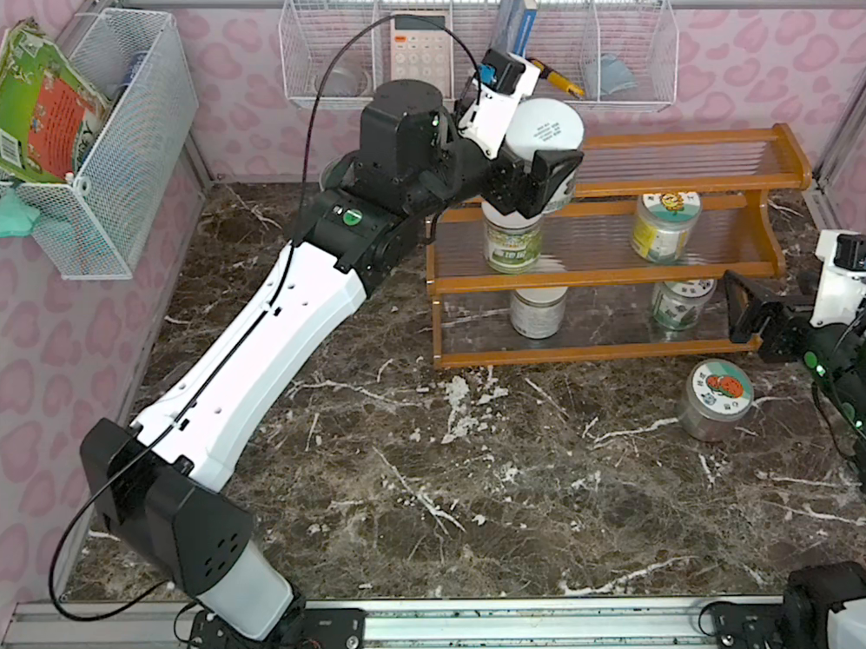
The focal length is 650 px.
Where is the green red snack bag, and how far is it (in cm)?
(42, 118), 75.5 cm
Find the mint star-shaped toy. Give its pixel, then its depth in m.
(10, 215), 0.639 m
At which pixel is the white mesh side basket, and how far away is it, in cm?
(96, 223), 74.2 cm
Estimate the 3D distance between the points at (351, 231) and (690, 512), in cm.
61.8
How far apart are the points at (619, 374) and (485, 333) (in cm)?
21.1
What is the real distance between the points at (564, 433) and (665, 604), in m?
0.236
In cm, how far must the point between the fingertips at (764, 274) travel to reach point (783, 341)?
10.7
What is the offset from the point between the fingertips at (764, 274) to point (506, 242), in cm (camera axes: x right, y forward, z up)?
-27.9, 13.5, 3.3
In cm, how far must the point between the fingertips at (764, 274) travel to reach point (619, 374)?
32.4
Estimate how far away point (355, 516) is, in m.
0.847
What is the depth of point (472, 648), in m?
0.757
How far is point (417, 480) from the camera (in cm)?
87.7
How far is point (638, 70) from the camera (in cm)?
103.8
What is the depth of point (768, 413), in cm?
93.0
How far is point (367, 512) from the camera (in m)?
0.850
